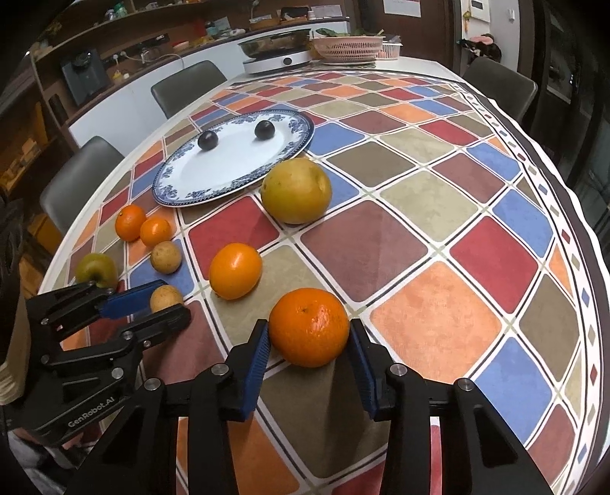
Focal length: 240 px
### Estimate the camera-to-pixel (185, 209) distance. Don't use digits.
Nine inches.

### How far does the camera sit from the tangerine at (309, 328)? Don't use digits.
Four inches.

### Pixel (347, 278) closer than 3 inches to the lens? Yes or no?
No.

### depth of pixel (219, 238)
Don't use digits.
Seven inches.

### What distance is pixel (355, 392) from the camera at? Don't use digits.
Four inches.

